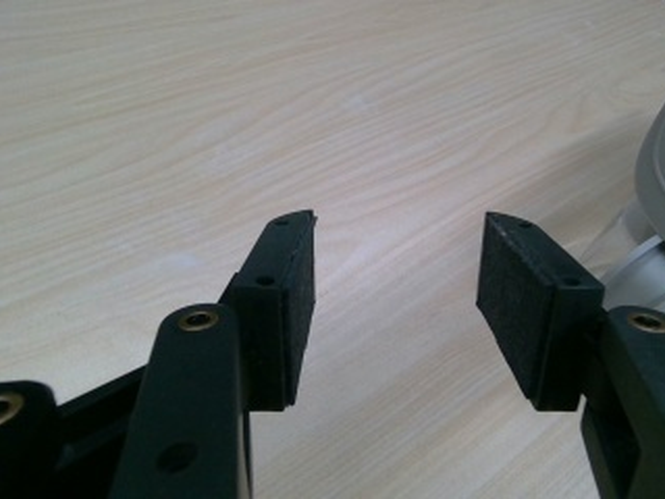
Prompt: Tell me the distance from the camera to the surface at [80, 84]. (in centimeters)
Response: 32

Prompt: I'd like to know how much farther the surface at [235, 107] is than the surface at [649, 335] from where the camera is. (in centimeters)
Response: 25

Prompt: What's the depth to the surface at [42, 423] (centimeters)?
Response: 6

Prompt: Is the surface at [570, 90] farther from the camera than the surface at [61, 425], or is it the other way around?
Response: surface at [570, 90]

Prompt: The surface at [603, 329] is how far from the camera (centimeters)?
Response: 7

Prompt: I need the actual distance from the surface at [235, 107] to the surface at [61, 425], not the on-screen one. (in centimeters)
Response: 28

